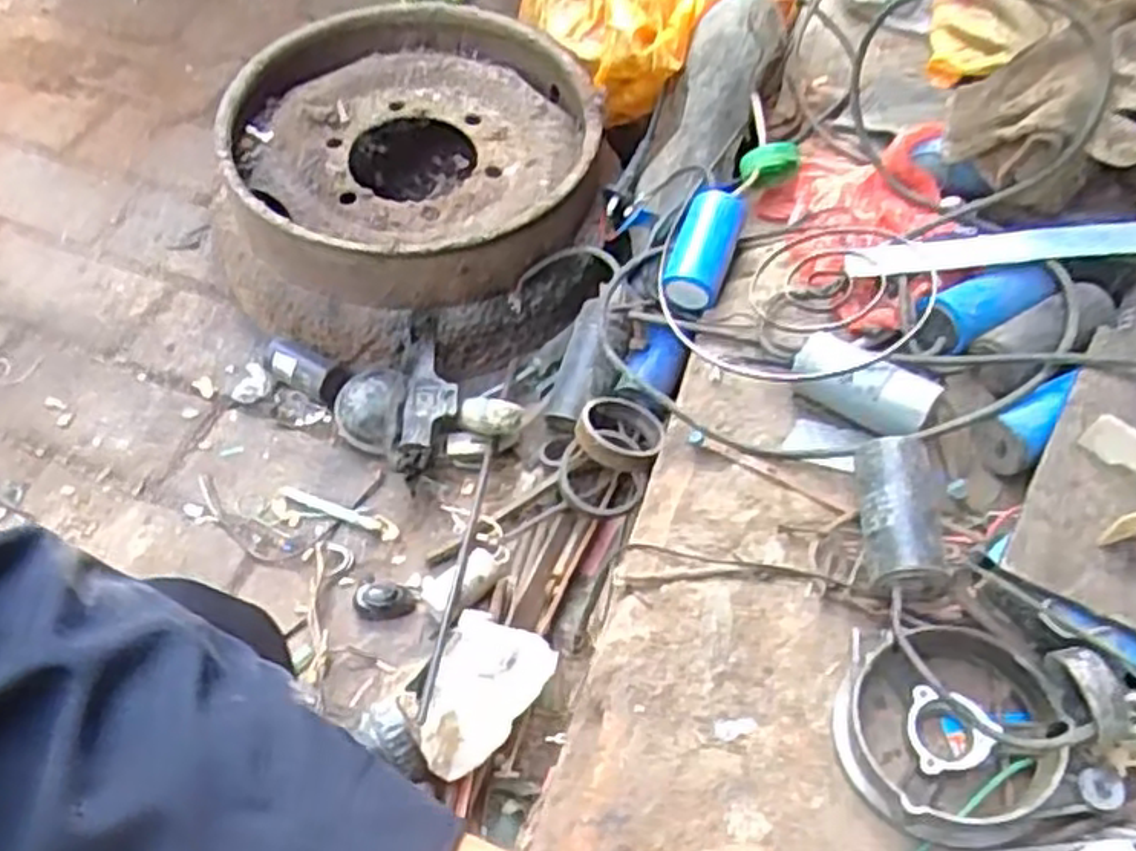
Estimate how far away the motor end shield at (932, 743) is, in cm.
57.5
